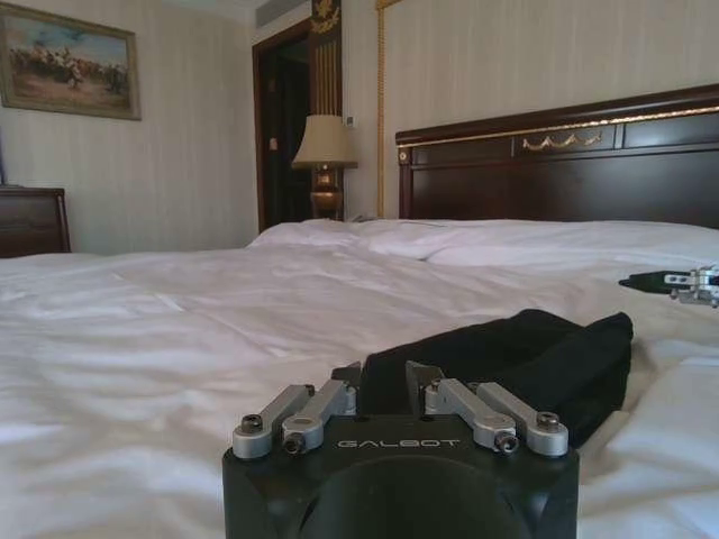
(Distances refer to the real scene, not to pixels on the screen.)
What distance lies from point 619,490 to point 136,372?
0.456 metres

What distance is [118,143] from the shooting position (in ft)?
10.440

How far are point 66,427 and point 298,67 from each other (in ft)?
13.048

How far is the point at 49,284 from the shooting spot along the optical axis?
0.930m

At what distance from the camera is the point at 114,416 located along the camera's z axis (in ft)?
1.248

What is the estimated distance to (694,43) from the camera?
63.84 inches

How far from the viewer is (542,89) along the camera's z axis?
204.4 cm

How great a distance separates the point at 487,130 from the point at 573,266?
1.358m

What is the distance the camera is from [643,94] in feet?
5.753

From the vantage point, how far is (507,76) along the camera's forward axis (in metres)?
2.159

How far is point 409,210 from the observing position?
2643 millimetres

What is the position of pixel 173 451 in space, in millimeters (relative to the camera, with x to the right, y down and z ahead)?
(-137, 129, 320)

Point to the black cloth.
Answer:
(528, 355)

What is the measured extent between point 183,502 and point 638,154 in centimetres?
200.4

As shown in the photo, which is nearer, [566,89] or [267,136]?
[566,89]

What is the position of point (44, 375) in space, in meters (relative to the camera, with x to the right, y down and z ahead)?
(-0.340, 0.107, 0.469)

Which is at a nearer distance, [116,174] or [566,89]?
[566,89]
